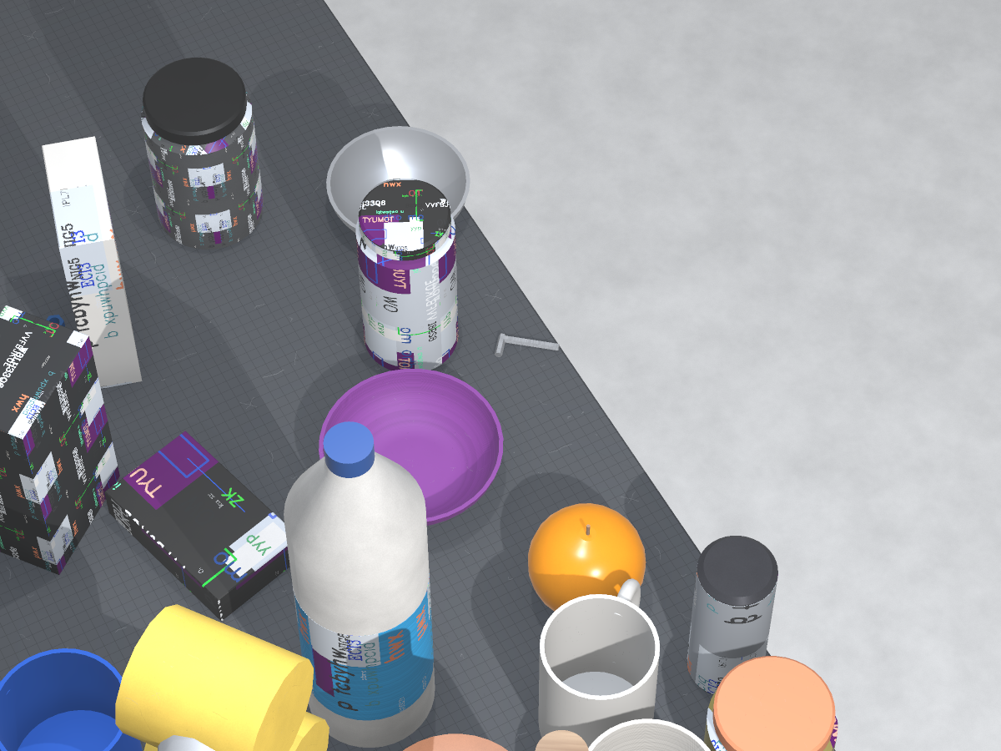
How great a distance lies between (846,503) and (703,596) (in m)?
1.08

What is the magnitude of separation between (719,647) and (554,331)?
117.3 cm

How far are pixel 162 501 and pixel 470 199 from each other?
1.19m

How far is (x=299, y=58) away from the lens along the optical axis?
2.20 m

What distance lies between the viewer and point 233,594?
1893 millimetres

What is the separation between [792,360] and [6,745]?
4.333 ft

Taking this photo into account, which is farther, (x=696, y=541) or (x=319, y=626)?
(x=696, y=541)

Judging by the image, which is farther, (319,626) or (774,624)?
(774,624)

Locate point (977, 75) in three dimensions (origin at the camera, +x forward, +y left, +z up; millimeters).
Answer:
(3165, -554, 349)

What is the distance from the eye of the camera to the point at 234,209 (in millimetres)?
2057

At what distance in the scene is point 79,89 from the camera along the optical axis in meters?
2.19

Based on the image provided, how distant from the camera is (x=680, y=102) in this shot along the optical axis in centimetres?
314.3

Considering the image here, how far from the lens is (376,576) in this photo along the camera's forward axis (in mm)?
1666

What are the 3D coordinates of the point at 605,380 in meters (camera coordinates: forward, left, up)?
(2.922, -0.112, -0.005)

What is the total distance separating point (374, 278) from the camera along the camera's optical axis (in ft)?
6.34

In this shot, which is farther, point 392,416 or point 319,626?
point 392,416

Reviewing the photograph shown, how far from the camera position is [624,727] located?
175.0cm
